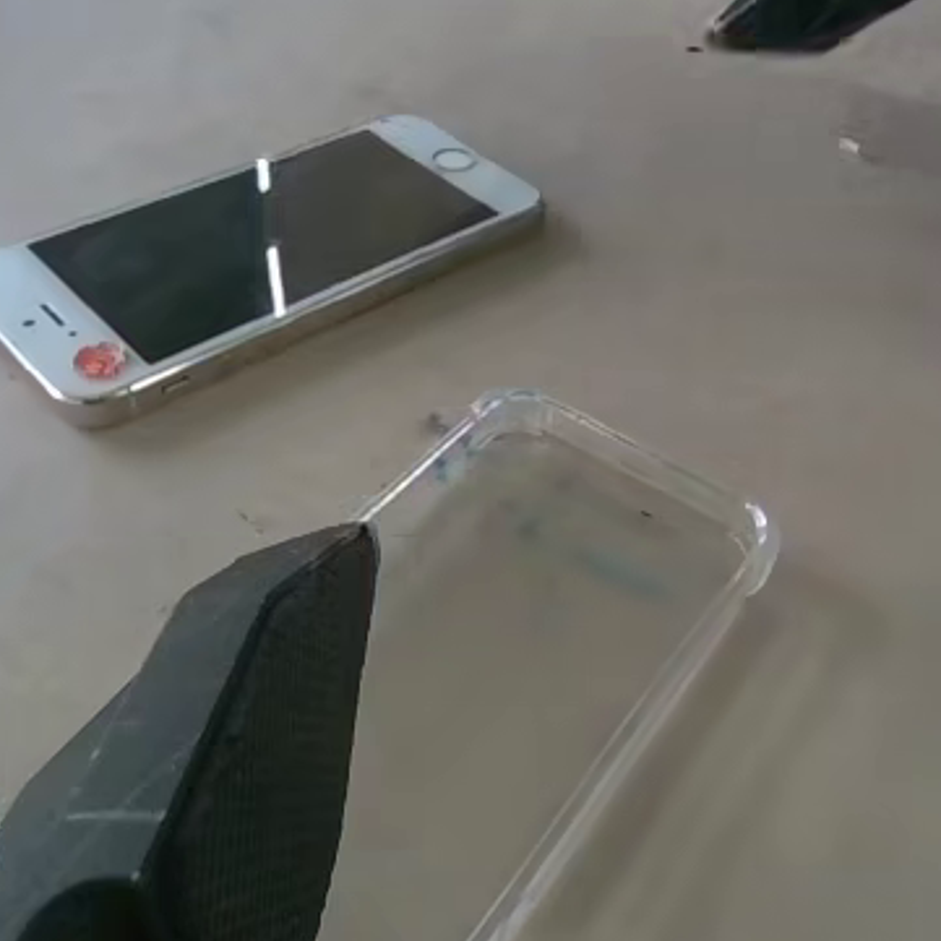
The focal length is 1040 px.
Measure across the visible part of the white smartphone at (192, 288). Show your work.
Actual size: about 12.5 cm
Edges: (10, 351), (516, 177)
Size in the image = sqrt((516 - 10)^2 + (351 - 177)^2) = 535 px
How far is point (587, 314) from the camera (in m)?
0.236
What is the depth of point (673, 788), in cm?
15.3
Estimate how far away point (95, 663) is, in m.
0.158
